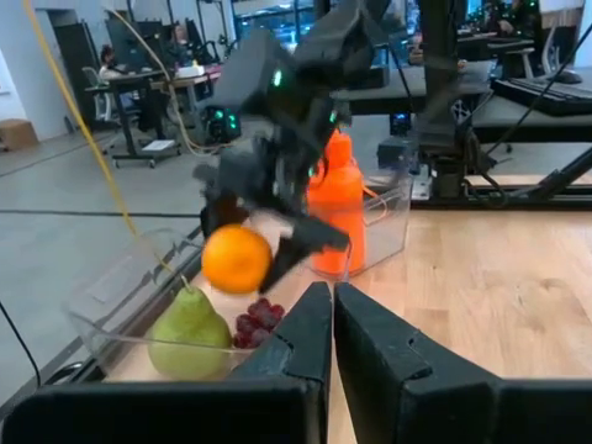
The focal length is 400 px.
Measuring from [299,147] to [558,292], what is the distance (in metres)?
0.342

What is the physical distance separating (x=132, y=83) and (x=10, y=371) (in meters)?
3.314

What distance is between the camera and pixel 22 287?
220.8 cm

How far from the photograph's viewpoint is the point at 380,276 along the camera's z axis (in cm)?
52.4

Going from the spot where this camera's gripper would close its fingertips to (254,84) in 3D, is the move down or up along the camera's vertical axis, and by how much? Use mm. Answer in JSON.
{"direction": "up", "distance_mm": 133}

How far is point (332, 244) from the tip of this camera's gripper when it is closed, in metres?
0.258

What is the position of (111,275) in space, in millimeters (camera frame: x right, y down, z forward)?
(-194, 57, 417)

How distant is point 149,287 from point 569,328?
18.14 inches

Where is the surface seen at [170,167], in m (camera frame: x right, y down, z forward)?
(-1.293, -0.565, 4.116)

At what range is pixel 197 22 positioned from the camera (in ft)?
15.732

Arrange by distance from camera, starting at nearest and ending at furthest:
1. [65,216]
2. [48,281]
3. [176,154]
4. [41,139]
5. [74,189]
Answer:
[48,281] < [65,216] < [74,189] < [176,154] < [41,139]

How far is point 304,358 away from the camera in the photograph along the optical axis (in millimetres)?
65

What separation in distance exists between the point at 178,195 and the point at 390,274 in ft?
9.887

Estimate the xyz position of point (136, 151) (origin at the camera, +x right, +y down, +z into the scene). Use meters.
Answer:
(-1.772, -0.785, 4.412)

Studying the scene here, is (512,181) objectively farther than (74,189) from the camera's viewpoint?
No

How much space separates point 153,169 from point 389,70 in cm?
340.8

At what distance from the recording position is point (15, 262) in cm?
250.7

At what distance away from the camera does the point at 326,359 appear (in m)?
0.070

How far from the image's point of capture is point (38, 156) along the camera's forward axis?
5132 mm

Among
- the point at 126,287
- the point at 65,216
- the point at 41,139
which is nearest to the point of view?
the point at 126,287

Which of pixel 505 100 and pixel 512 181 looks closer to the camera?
pixel 512 181

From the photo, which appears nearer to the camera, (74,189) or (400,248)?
(400,248)

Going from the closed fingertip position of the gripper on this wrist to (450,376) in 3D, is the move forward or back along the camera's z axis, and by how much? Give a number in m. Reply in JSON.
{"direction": "back", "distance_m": 0.051}

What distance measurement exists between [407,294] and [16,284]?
8.204ft

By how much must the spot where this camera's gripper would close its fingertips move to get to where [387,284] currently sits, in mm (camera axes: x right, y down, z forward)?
(107, 59, 398)

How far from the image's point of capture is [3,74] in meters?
5.074

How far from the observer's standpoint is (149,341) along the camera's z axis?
0.330 meters
